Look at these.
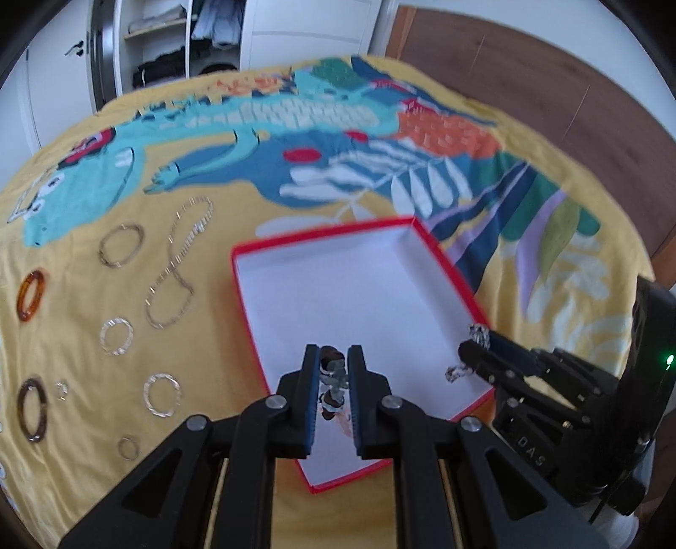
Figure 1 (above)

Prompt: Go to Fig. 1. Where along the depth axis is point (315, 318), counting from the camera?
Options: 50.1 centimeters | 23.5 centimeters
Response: 23.5 centimeters

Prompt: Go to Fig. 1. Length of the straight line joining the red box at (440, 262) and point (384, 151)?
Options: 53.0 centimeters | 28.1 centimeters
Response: 28.1 centimeters

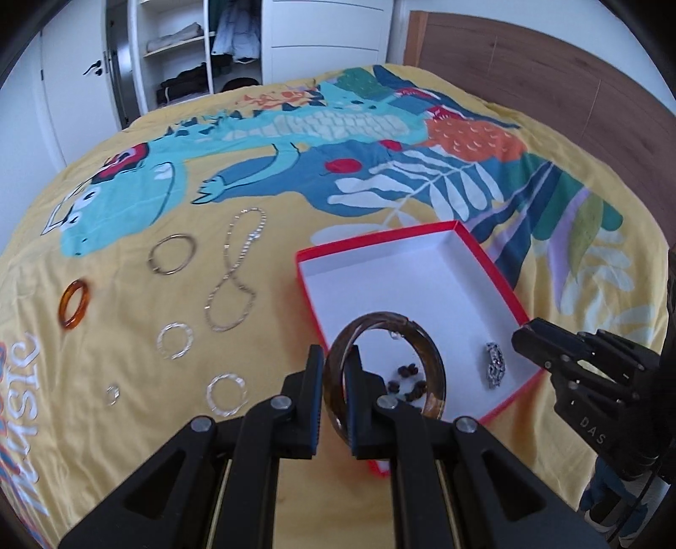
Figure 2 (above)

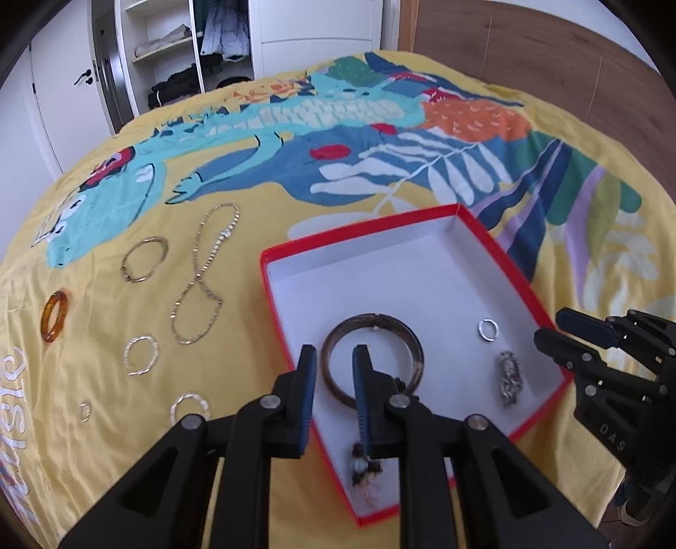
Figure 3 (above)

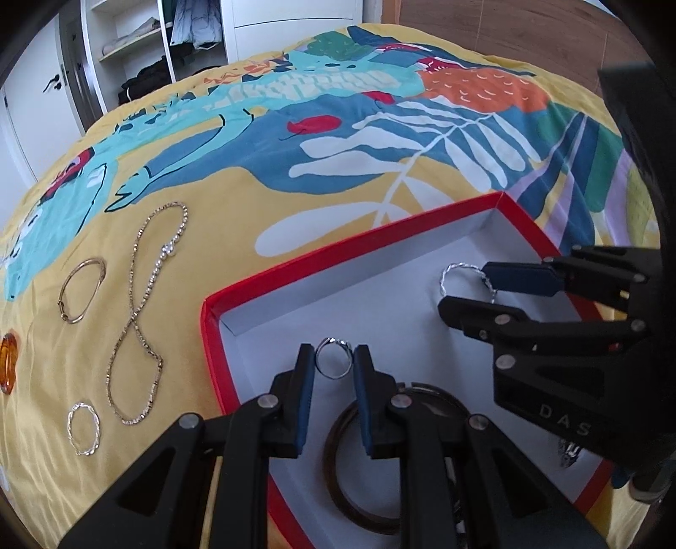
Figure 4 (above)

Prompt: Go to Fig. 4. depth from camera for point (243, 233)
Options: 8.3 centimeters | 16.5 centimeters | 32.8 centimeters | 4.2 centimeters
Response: 16.5 centimeters

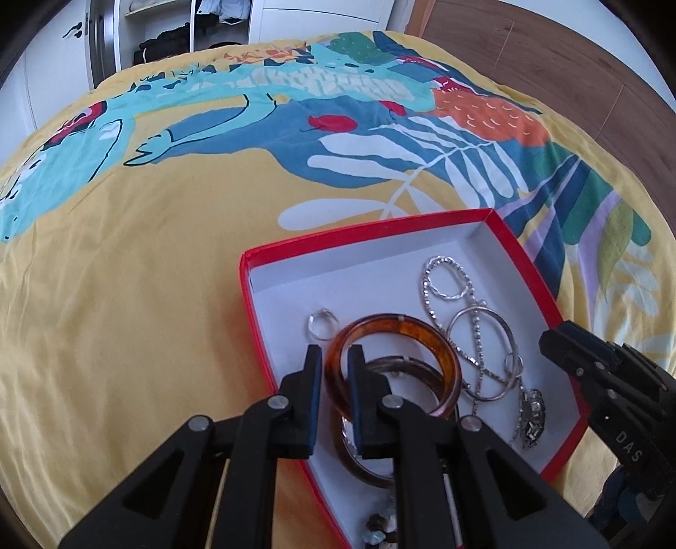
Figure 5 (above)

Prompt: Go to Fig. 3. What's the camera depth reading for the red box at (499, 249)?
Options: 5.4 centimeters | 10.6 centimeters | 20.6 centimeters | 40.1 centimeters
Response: 20.6 centimeters

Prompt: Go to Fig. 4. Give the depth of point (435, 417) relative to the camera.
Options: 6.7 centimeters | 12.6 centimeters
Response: 6.7 centimeters

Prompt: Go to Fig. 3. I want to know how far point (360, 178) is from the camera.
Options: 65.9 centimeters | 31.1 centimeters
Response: 31.1 centimeters

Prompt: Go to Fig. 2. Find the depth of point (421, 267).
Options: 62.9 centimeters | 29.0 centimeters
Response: 29.0 centimeters

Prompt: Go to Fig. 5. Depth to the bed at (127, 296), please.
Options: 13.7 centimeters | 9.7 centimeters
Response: 13.7 centimeters

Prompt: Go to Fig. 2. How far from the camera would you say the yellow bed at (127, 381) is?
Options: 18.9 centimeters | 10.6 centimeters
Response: 18.9 centimeters

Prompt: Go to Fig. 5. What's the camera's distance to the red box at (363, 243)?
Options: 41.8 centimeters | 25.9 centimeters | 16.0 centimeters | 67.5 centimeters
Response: 16.0 centimeters

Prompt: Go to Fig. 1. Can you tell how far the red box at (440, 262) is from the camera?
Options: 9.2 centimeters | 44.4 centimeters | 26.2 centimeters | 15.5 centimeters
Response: 26.2 centimeters

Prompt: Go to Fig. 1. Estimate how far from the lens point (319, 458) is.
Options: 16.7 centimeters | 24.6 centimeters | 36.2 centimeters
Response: 16.7 centimeters

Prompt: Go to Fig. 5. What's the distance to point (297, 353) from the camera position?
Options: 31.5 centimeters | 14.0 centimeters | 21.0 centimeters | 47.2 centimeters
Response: 14.0 centimeters

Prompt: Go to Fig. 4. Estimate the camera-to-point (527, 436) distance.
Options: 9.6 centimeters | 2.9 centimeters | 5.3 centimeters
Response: 9.6 centimeters

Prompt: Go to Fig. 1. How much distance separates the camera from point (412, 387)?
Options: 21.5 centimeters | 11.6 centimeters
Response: 21.5 centimeters

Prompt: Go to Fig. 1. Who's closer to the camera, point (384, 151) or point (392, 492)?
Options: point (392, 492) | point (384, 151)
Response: point (392, 492)

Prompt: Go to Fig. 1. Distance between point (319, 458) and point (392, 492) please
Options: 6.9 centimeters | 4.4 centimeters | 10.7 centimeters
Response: 6.9 centimeters

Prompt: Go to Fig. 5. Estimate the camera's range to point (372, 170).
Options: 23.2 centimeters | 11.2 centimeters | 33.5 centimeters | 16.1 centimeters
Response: 23.2 centimeters

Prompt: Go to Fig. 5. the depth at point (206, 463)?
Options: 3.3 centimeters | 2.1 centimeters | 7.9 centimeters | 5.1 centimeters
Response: 5.1 centimeters

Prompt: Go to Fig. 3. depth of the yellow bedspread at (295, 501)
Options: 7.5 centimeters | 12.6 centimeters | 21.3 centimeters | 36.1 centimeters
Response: 12.6 centimeters

